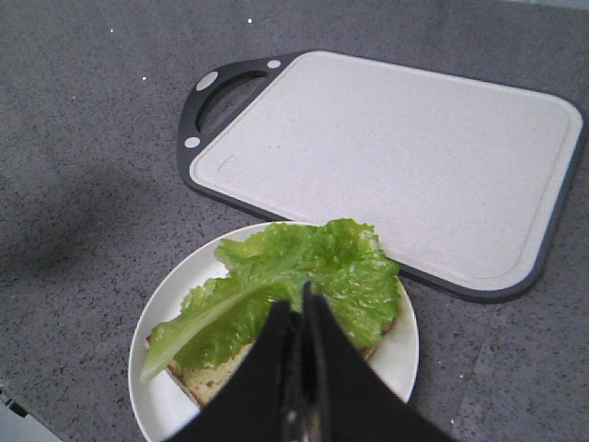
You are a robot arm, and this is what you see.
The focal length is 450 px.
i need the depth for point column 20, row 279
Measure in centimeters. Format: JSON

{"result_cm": 37.5}

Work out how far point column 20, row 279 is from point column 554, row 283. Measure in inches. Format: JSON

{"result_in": 16.0}

